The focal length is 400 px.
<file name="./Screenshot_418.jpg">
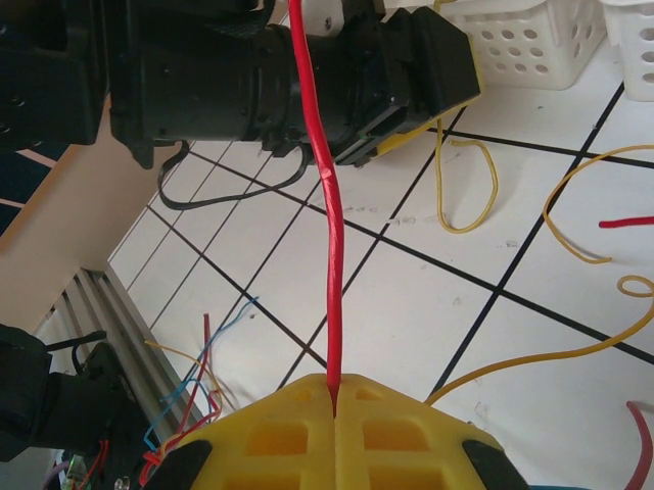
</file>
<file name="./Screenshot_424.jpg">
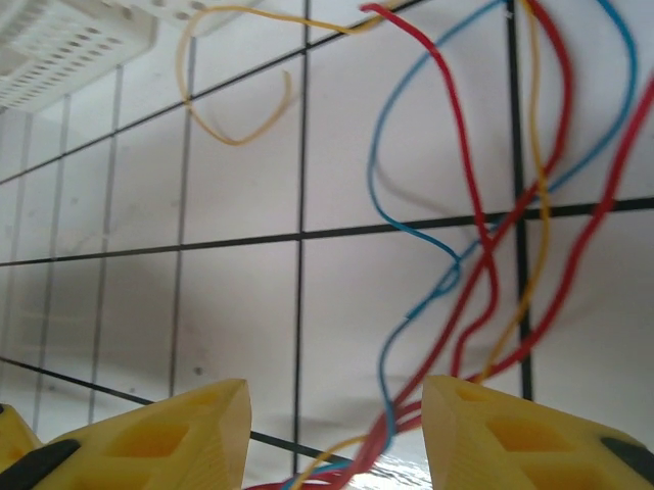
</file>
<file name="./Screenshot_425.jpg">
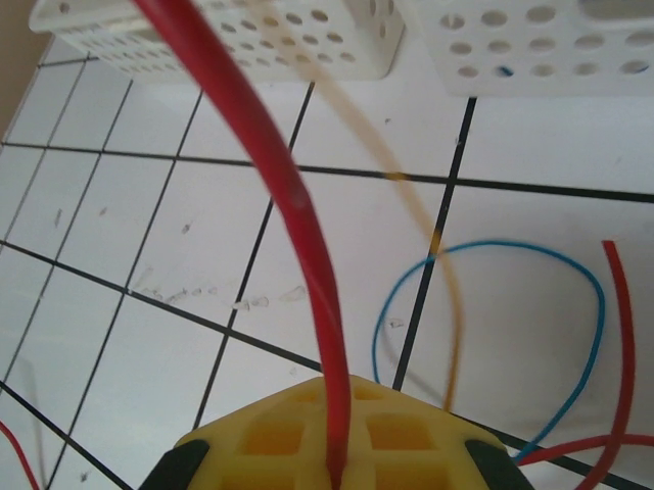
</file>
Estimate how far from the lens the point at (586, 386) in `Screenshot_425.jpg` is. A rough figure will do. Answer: 0.14 metres
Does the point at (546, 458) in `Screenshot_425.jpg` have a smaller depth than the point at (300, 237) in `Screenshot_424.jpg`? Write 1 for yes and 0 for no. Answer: 1
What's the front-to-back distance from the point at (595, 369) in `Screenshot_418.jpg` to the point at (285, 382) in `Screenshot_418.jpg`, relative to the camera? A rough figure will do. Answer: 0.10 metres
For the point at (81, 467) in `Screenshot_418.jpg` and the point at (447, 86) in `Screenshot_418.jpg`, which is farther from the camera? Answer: the point at (81, 467) in `Screenshot_418.jpg`
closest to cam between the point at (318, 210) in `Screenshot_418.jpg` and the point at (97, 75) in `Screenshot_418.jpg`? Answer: the point at (97, 75) in `Screenshot_418.jpg`
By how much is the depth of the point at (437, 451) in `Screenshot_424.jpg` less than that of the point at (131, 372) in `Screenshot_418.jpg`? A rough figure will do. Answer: 0.32 metres
